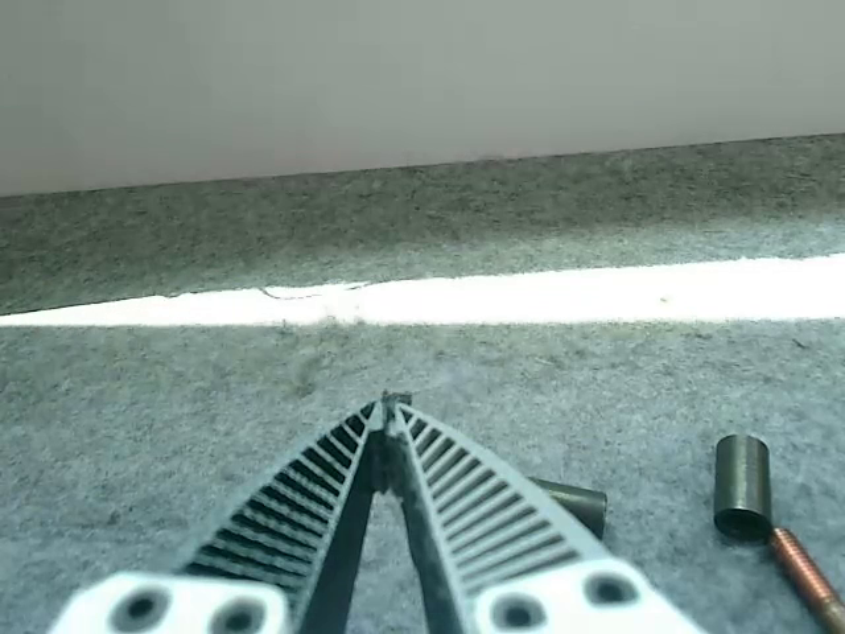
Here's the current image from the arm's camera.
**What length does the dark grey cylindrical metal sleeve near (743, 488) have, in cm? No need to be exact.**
4

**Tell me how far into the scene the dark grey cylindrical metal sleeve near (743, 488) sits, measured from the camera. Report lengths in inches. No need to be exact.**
8

